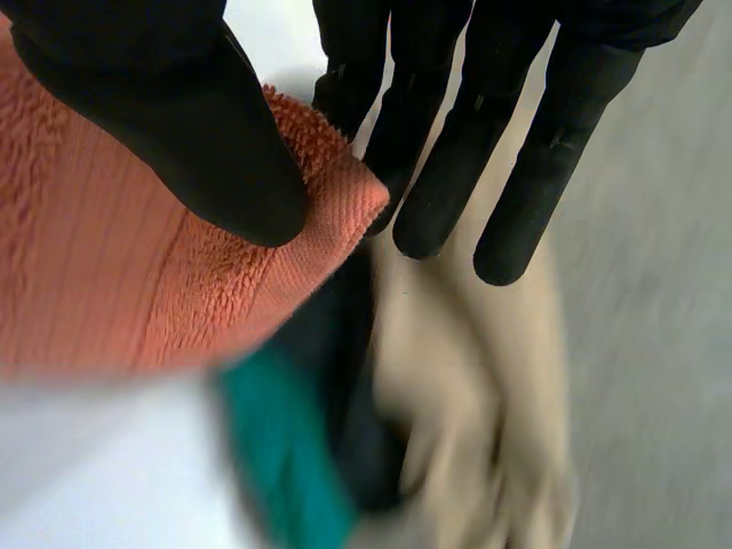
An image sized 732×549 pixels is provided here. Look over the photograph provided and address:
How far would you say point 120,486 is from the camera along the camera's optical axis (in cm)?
19.5

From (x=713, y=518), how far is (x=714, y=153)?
53.7 cm

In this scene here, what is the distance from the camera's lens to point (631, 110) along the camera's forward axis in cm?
51.3

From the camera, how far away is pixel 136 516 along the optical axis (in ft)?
0.650

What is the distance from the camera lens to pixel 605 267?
23.16 inches

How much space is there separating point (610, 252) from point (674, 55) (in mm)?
230

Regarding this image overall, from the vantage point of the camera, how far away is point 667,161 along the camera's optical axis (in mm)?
518

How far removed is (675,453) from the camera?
646mm

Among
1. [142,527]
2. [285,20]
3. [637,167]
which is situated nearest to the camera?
[142,527]

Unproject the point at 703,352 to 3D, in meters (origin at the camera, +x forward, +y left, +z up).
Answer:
(0.581, -0.445, -0.107)

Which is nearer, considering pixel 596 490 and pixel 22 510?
pixel 22 510

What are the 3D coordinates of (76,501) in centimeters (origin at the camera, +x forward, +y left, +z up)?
(17.9, 11.5, -9.3)

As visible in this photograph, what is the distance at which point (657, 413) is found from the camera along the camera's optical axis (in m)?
0.634

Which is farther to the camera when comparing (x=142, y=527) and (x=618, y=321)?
(x=618, y=321)

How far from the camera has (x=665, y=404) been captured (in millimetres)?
625

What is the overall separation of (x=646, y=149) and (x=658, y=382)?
321 millimetres

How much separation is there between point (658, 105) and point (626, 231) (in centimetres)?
14.9

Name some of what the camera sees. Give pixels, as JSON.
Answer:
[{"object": "towel", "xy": [103, 263]}]
